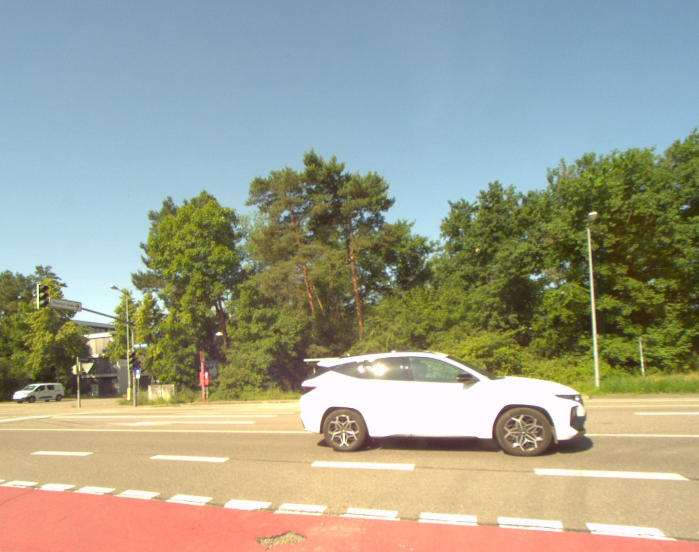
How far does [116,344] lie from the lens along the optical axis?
180ft

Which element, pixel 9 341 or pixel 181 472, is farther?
pixel 9 341

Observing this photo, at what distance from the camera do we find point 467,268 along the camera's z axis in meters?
35.2

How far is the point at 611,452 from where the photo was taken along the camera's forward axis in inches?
272

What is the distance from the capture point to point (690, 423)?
9550mm

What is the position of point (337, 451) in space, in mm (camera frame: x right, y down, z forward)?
(-220, 2918, 7297)

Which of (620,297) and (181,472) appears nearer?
(181,472)

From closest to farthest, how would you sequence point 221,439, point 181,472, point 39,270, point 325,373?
point 181,472
point 325,373
point 221,439
point 39,270

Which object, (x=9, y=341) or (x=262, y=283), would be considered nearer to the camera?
(x=262, y=283)

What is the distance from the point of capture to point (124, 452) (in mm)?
8165

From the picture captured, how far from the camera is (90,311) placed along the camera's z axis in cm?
2331

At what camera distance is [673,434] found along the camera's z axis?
828cm

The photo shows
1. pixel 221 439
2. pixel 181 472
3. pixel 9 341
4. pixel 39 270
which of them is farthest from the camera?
pixel 39 270

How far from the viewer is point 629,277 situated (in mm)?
30011

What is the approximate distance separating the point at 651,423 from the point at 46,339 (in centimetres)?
4927

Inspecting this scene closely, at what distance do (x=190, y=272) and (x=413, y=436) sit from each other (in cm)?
3163

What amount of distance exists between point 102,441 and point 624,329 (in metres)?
29.5

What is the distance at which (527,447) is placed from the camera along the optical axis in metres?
7.26

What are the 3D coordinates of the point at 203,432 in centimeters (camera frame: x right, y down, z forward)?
(-379, 395, 1081)

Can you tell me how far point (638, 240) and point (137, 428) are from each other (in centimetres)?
2857

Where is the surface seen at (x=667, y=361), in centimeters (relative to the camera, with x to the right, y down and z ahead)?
(1762, 512, 2811)

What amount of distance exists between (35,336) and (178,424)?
41856mm

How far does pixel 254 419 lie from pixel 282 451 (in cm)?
627
